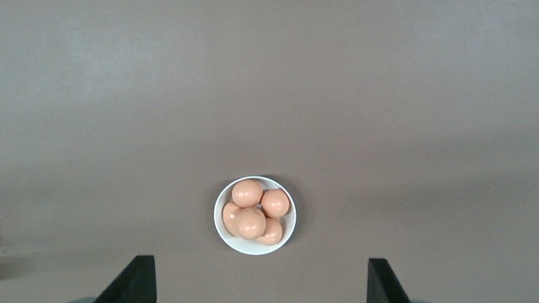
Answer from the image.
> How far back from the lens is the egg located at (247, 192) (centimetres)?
Somewhere near 51.2 cm.
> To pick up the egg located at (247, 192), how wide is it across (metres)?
Around 0.043 m, I'd say.
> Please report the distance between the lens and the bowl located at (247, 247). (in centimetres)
Maybe 53.7 cm.
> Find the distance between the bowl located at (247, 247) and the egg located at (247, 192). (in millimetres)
It comes to 88 mm.
